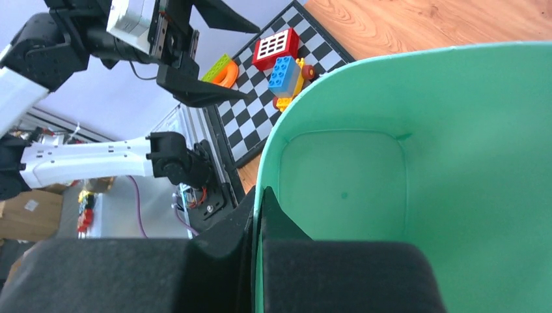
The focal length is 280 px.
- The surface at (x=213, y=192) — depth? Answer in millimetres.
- Estimated at 597 millimetres.
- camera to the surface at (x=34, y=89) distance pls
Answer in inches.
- That's 13.7 inches.
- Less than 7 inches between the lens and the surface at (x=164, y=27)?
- no
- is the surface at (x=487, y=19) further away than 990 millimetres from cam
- no
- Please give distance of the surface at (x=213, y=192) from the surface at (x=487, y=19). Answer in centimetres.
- The distance is about 56.0 centimetres.
